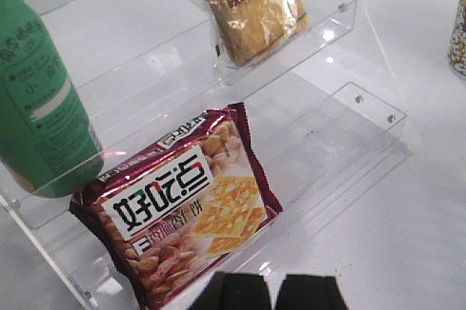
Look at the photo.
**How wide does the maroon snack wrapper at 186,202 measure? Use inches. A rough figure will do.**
5 in.

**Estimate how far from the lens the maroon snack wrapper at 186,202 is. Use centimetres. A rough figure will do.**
35 cm.

